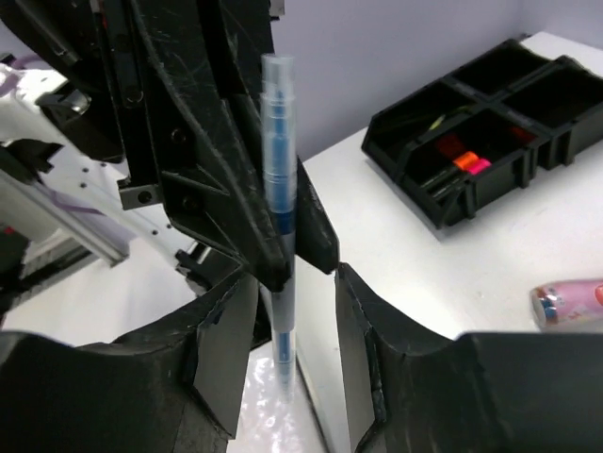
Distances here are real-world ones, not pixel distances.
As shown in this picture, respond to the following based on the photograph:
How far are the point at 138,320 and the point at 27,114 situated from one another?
42.7cm

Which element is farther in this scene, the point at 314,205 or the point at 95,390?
the point at 314,205

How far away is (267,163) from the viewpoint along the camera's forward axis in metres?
0.115

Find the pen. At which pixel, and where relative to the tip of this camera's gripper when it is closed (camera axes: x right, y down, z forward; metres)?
(279, 142), offset (-0.003, -0.043, -0.040)

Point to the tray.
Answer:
[489,94]

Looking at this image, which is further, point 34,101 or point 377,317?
point 34,101

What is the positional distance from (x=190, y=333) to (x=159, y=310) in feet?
2.065

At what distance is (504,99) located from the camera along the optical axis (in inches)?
21.75

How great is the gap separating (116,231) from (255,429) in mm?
532

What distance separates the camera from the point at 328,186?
2.279 feet

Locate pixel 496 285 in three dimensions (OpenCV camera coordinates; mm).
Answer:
(232, 77, 457)

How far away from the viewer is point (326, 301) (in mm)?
536

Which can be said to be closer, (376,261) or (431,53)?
(376,261)

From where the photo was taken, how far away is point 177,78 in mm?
128

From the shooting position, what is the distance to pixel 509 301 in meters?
0.439

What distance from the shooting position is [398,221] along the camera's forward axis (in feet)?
1.904

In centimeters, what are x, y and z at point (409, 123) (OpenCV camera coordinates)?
(18.1, -18.3, 67.1)

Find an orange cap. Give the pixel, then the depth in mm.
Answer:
(464, 162), 578 mm

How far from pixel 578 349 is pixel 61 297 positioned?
0.942 meters

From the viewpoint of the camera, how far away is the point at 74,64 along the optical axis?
0.207m
